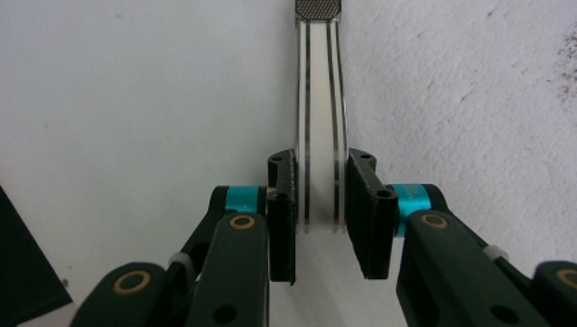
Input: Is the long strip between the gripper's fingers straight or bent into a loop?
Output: The strip is straight.
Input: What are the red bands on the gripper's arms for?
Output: The bands are teal, not red.
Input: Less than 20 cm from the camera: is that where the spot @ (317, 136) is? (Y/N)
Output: Y
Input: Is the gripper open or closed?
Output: Partly open, with its fingers around a strip-like object.
